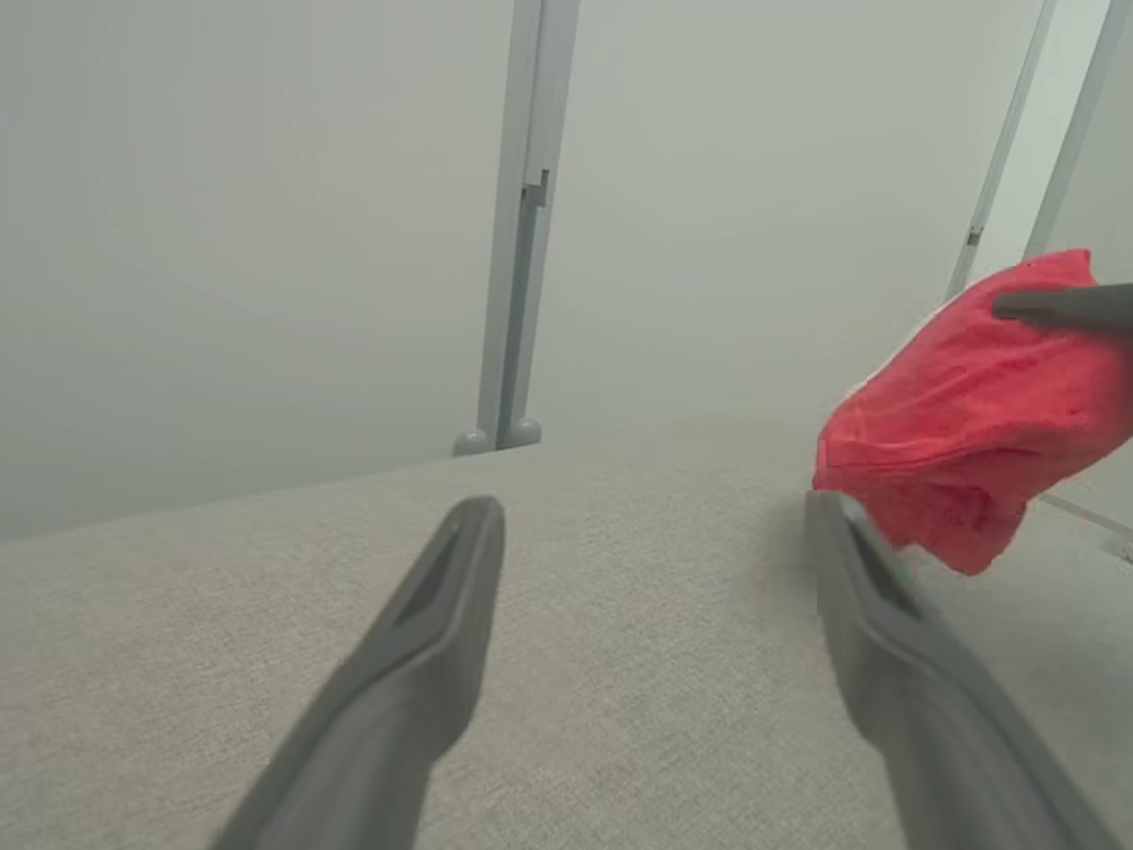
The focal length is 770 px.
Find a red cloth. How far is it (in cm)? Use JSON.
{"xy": [1003, 402], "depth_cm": 30.6}
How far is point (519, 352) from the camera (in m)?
0.796
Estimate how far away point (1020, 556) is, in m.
0.436
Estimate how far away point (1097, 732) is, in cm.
30.2
